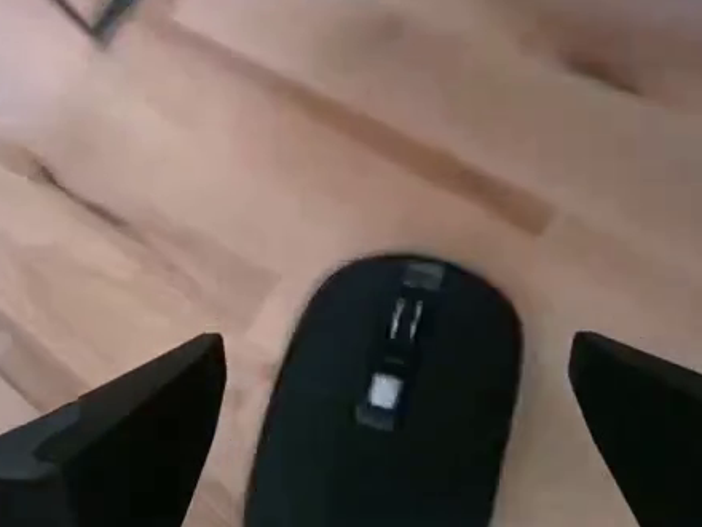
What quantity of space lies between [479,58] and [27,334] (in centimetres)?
19.8

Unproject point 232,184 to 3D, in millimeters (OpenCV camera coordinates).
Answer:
(-44, -30, 195)

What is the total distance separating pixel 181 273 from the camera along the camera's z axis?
0.618 feet

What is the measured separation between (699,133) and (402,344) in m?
0.111

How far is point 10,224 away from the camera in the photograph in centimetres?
22.1

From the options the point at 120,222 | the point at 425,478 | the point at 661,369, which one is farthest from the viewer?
the point at 120,222

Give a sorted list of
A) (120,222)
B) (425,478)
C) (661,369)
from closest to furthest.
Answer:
(661,369) < (425,478) < (120,222)

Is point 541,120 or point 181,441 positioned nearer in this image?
point 181,441

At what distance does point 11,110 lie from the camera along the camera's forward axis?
9.62 inches

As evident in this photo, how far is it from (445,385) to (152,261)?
0.117 m

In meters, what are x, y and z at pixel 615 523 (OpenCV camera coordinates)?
(0.068, 0.067, 0.131)

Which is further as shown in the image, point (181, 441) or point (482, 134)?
point (482, 134)

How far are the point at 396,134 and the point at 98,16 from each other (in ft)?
0.556

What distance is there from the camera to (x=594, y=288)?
150mm

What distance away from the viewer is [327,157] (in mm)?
188

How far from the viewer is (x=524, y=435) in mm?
143

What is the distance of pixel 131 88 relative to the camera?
0.743 ft

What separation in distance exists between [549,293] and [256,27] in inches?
6.31

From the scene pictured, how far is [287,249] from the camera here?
18.0cm

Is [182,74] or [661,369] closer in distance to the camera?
[661,369]

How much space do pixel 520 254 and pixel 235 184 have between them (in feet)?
0.346

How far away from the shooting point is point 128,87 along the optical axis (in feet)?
0.746

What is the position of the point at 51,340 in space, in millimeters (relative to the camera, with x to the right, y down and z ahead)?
(-113, 29, 195)
